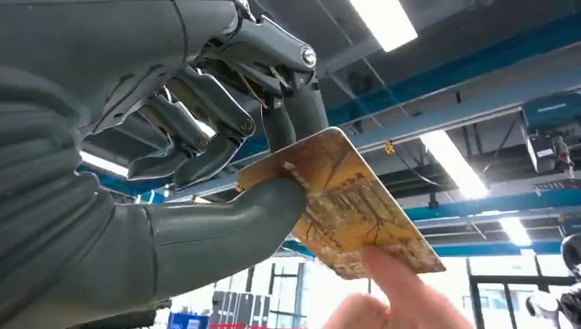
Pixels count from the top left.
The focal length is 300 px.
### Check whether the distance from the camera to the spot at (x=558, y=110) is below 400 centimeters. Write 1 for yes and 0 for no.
1

